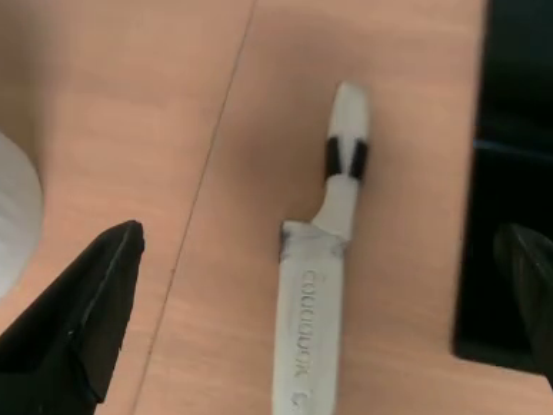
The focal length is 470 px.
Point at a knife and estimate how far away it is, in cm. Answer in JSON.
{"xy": [313, 241], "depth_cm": 32.5}
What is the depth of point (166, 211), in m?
0.346
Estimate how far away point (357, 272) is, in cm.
33.5
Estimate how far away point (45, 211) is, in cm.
34.6
